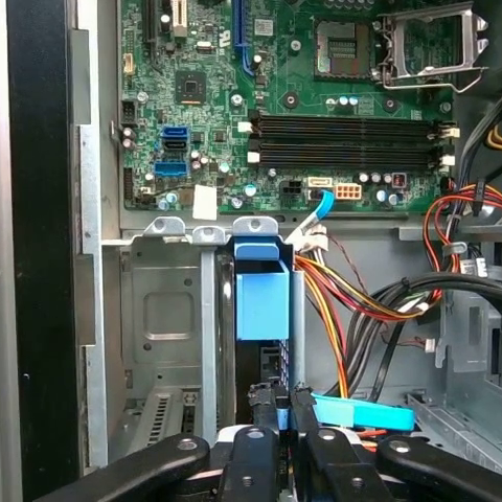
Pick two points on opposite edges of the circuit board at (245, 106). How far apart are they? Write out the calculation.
True size: about 24.4 cm
Opposite edges: (120, 106), (451, 106)
Size in pixels = 451 - 120 = 331 px
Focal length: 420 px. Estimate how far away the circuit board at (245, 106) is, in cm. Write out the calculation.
Distance from the camera = focal length * true size / size in pixels = 420 * 24.4 / 331 = 31.0 cm
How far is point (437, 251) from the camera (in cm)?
32.0
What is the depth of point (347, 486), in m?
0.09
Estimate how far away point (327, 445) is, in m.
0.11
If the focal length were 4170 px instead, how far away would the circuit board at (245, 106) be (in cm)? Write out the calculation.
Distance from the camera = focal length * true size / size in pixels = 4170 * 24.4 / 331 = 307.4 cm
